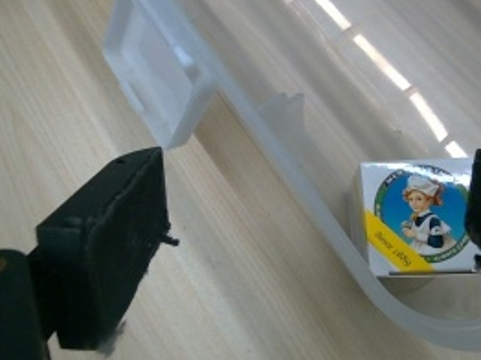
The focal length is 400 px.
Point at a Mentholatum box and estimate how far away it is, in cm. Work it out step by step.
Position in the image: (408, 204)
Endpoints: (411, 160), (416, 274)
Size in the image = sqrt((416 - 411)**2 + (274 - 160)**2) = 114 px
Real size ~ 4.3 cm
Depth = focal length * real size / size in the image = 400 * 4.3 / 114 = 15.1 cm
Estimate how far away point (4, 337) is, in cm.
4.8
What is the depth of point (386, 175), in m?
0.158
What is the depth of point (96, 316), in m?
0.066
